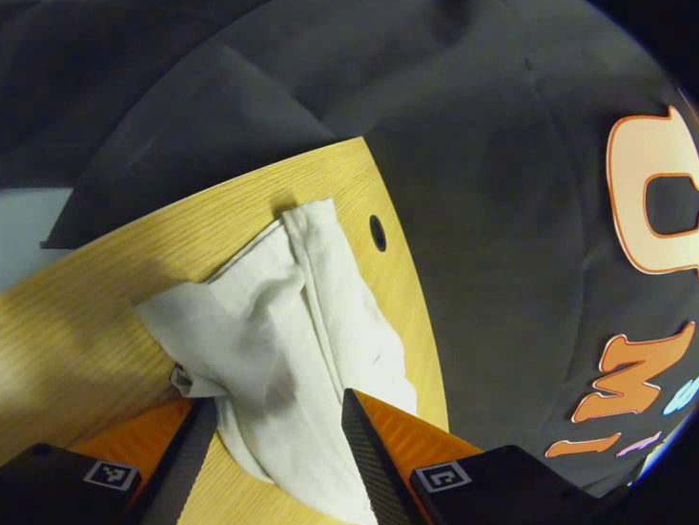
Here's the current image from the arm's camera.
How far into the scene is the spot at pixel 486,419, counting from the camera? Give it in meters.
Around 0.73 meters.
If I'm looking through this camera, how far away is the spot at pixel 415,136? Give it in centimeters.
Around 44 centimeters.
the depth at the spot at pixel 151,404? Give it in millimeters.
Around 93 millimeters.
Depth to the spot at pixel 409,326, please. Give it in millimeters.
Around 473 millimeters.
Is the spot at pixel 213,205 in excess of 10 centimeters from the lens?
Yes.
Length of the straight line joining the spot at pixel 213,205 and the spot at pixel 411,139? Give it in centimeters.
Around 40 centimeters.
